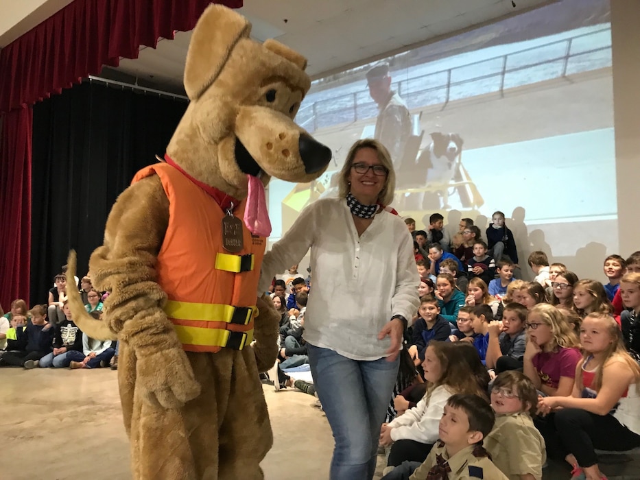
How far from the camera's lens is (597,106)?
5.25m

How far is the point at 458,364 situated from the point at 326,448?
955 millimetres

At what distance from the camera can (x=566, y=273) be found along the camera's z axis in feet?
12.5

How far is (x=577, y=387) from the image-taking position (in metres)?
2.44

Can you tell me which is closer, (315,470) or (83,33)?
(315,470)

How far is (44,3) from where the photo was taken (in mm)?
5004

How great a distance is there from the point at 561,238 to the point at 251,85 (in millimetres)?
5010

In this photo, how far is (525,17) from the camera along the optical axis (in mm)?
5738

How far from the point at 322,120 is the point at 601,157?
3.99m

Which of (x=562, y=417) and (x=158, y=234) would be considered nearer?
(x=158, y=234)

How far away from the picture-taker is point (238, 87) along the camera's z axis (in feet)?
4.38

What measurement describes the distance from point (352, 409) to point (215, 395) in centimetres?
41

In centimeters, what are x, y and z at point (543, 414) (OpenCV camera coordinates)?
(104, 82, 238)

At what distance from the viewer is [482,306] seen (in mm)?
3547

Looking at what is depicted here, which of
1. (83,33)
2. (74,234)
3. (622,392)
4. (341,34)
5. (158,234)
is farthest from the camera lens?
(74,234)

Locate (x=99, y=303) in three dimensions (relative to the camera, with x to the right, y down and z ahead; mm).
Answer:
(-2432, 701, 5637)

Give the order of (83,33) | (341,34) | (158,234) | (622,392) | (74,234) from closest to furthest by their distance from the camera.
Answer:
1. (158,234)
2. (622,392)
3. (83,33)
4. (341,34)
5. (74,234)

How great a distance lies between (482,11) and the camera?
582cm

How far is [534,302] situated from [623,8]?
348cm

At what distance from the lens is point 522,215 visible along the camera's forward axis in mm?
5793

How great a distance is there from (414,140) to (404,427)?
5.13m

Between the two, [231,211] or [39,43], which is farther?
[39,43]

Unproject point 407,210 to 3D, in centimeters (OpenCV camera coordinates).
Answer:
(118, -40, 686)
